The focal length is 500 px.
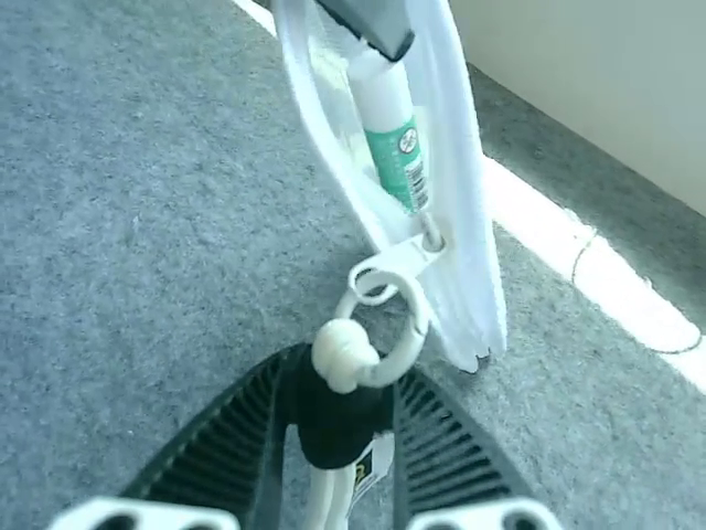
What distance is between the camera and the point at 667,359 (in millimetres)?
319

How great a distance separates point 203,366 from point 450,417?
0.624 ft

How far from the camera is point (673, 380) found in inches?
12.16

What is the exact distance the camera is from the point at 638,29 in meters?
0.40

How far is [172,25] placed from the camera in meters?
0.46

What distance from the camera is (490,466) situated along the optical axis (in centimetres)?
8.6

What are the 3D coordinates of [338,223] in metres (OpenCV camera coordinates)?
(-0.019, -0.029, 0.341)

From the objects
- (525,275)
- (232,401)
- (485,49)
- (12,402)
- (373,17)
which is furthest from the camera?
(485,49)

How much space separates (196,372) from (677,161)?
0.41m

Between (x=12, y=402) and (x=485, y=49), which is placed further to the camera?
(x=485, y=49)

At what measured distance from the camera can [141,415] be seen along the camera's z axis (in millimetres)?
238

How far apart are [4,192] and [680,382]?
0.43m

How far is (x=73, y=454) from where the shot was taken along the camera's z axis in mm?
222

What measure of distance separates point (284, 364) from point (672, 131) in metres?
0.43

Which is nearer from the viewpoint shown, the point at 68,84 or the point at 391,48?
the point at 391,48

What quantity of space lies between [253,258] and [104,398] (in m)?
0.11

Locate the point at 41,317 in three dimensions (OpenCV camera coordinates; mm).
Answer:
(-168, 27, 259)

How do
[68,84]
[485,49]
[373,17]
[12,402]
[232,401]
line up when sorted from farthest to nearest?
[485,49], [68,84], [12,402], [373,17], [232,401]

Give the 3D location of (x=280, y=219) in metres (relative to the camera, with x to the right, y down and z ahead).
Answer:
(-0.057, -0.031, 0.333)

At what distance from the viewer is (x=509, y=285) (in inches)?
13.15

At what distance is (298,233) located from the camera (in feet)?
1.08

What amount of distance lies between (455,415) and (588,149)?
1.399ft

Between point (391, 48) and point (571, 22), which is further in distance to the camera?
point (571, 22)
